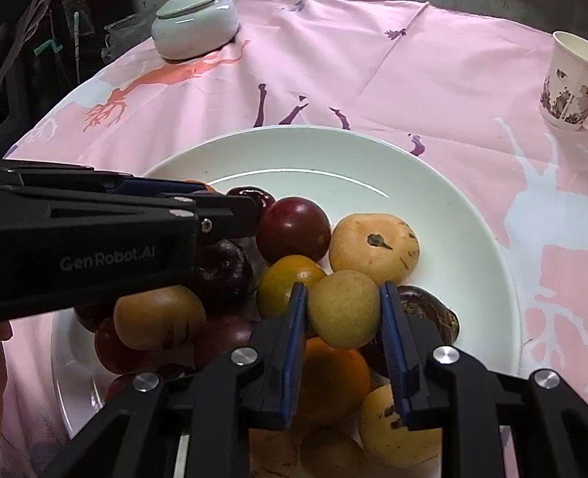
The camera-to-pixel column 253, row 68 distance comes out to 35.3 centimetres.
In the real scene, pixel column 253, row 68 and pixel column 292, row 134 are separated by 18.4 centimetres, point to point.
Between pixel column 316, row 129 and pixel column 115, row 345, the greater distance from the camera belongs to pixel column 316, row 129.
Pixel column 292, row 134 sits 22.5 centimetres from the camera.
